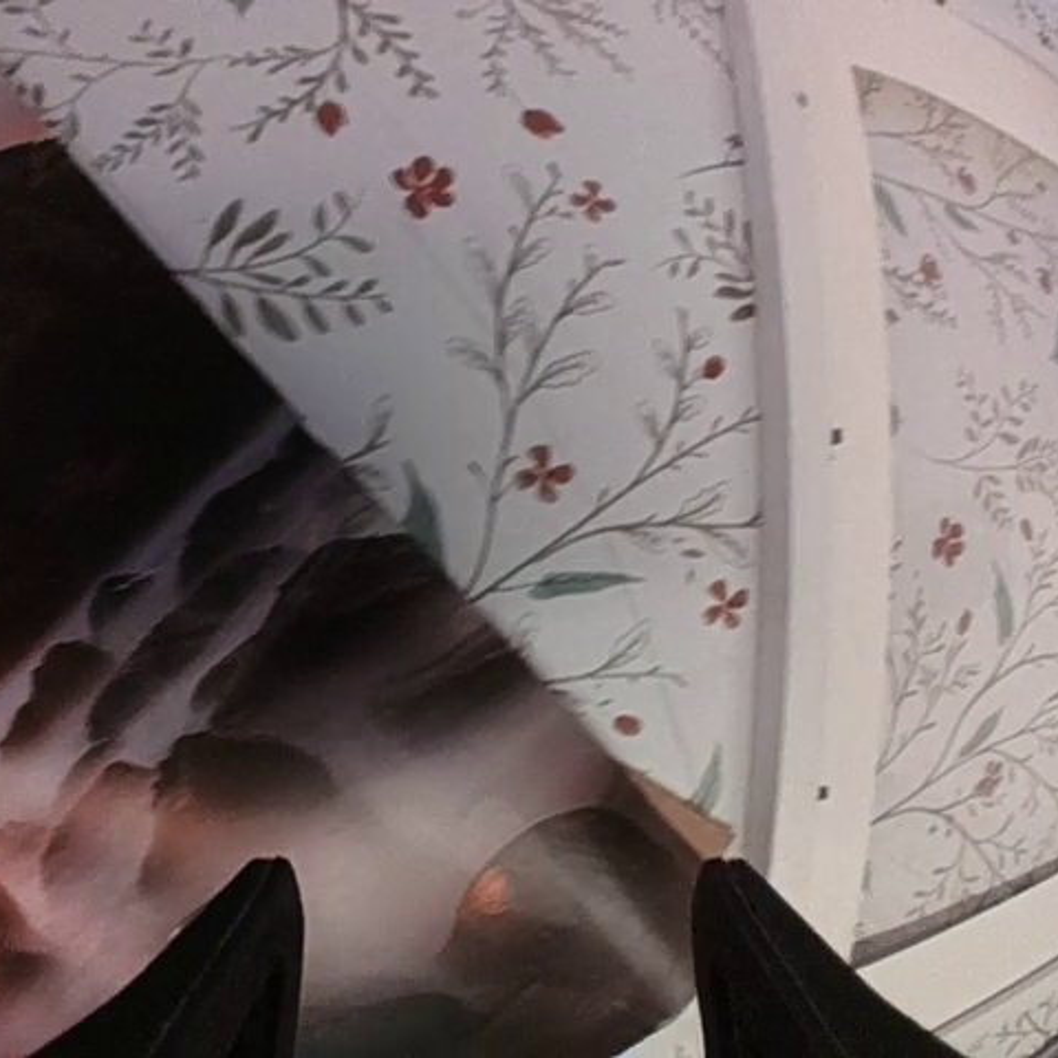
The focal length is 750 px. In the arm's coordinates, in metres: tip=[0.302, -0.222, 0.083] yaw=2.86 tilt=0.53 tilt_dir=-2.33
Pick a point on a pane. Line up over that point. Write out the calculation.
Pane: at (1043, 594)
Spot straight below the gripper: (412, 745)
Offset right in the picture ≈ 0.238 m
Offset up in the picture ≈ 0.025 m
Picture right, in the arm's axes = (cos(yaw), sin(yaw)) = (cos(2.86), sin(2.86)) = (-0.961, 0.278)
Picture up, in the arm's axes = (-sin(yaw), cos(yaw)) = (-0.278, -0.961)
Move = offset right × picture right + offset up × picture up = 0.238 × (-0.961, 0.278) + 0.025 × (-0.278, -0.961) = (-0.236, 0.042) m
Goal = tip + move = (0.302, -0.222) + (-0.236, 0.042) = (0.066, -0.180) m
Distance to move = √((-0.236)² + 0.042²) = 0.240 m
Lined up to begin with (within 0.02 m)? 0.240 ≥ 0.02, so no
